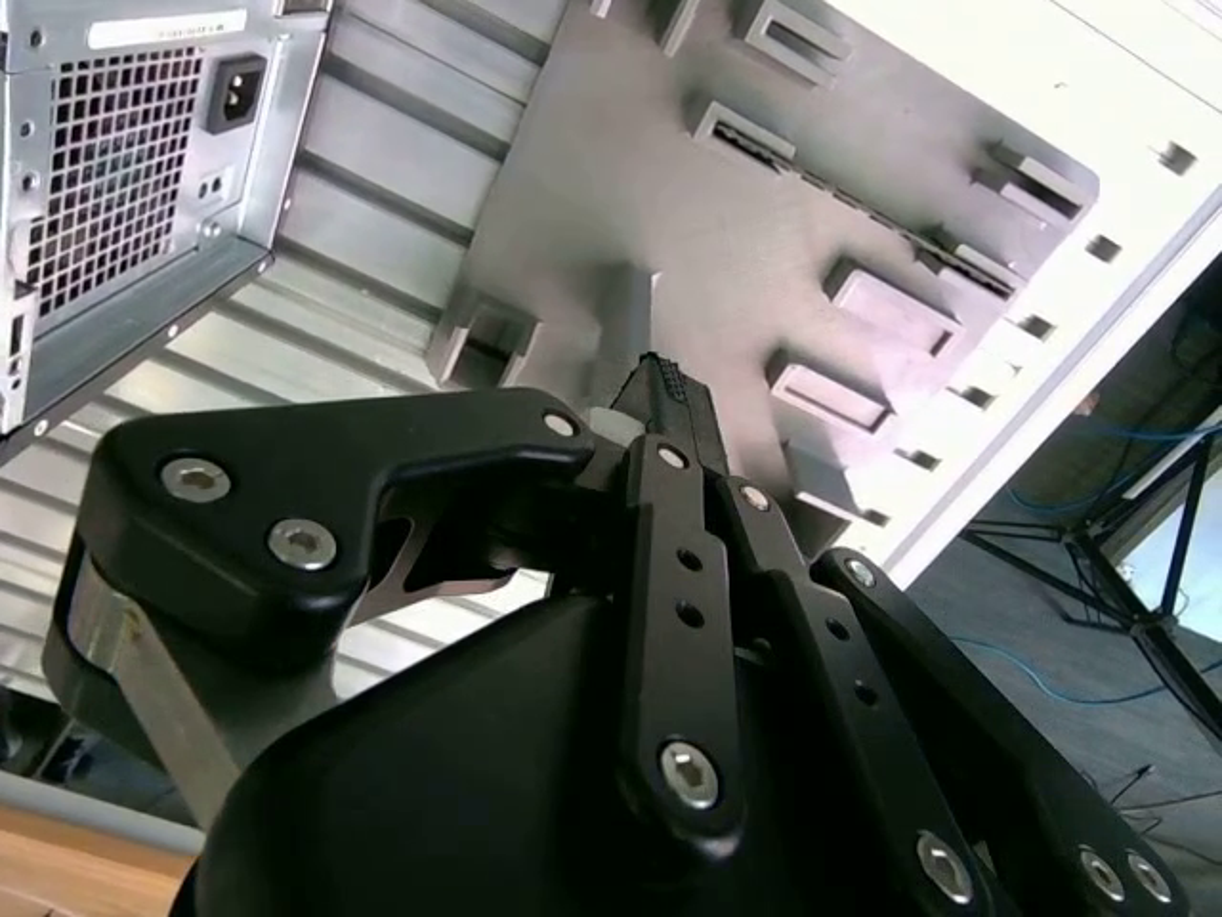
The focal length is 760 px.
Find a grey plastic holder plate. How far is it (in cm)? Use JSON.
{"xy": [676, 170], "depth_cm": 30.0}
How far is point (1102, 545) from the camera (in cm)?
131.0
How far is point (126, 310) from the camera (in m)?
0.241
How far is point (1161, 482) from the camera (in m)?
1.205
